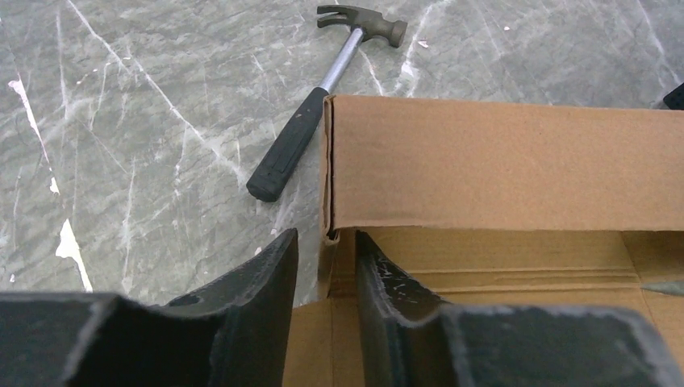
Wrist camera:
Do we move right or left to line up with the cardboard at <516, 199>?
Confirmed: right.
